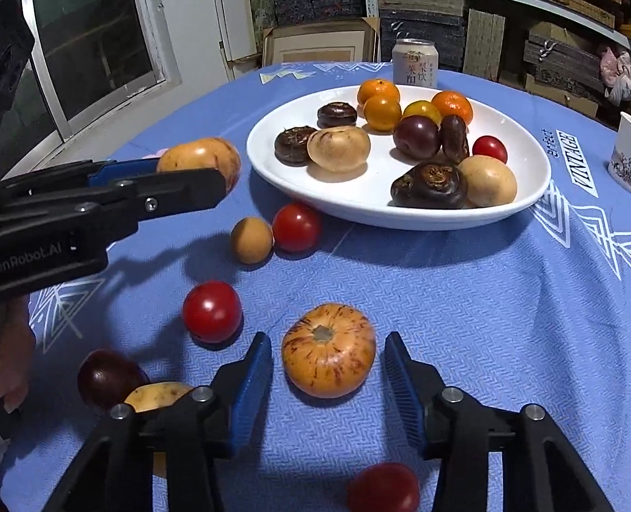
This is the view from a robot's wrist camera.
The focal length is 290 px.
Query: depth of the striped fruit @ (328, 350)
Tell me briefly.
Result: Maybe 0.106m.
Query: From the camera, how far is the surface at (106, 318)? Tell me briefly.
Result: It's roughly 0.167m from the lens.
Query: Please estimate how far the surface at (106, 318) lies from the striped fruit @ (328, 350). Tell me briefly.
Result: approx 0.168m
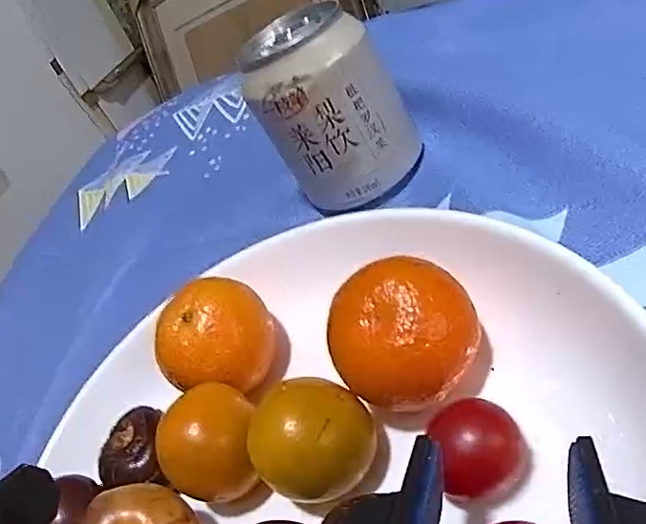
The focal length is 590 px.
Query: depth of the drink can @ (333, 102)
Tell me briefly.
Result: Maybe 0.252m.
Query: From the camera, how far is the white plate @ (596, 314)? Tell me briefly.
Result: It's roughly 0.140m from the lens.
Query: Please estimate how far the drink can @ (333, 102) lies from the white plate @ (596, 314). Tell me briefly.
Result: approx 0.155m
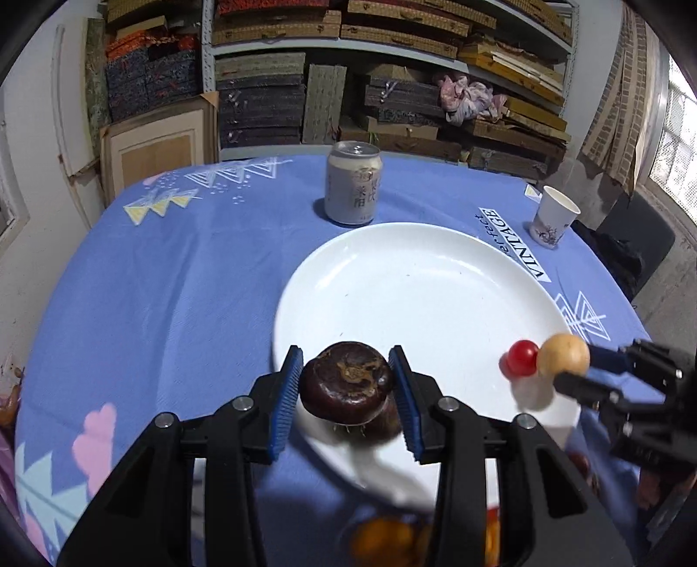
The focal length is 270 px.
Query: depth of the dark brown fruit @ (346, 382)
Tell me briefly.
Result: Maybe 0.104m.
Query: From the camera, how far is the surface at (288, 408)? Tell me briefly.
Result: It's roughly 0.087m from the lens.
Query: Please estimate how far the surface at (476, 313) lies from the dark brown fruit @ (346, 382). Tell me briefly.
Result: approx 0.176m
